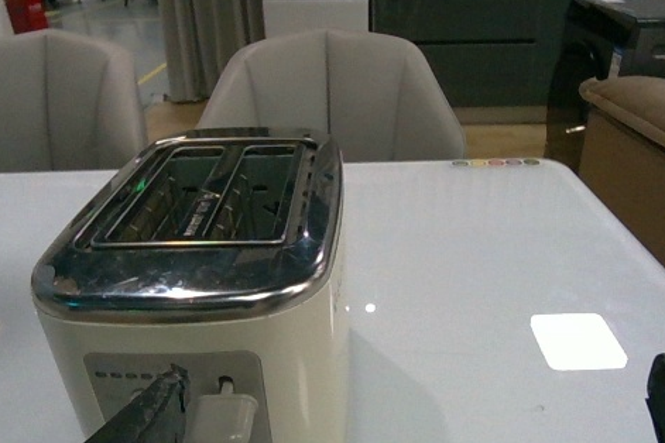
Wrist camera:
<question>teleop check: sideways distance from claw to the cream toaster? (Unit: cm)</question>
<answer>left 7.7 centimetres</answer>
<question>What is the forward (approach-axis) distance from the jaw tips to the cream toaster? (Unit: cm)</question>
<answer>12.7 centimetres</answer>
